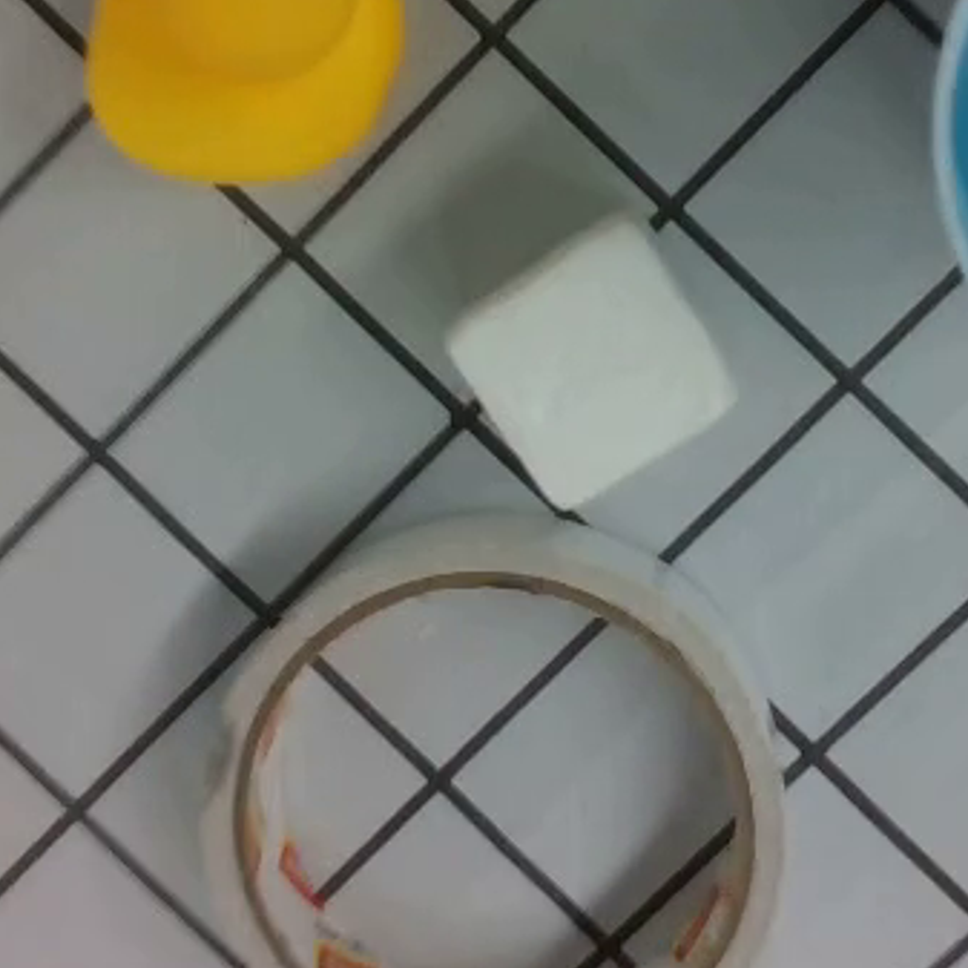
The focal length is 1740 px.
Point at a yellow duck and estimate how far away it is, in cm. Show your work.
Pixel: (239, 35)
Edges: (90, 31), (403, 31)
Size in the image = 403 - 90 = 313 px
True size ≈ 4.8 cm
Distance = focal length × true size / size in the image = 1740 × 4.8 / 313 = 26.7 cm
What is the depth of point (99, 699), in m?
0.30
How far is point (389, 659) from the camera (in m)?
0.29
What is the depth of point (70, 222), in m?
0.30
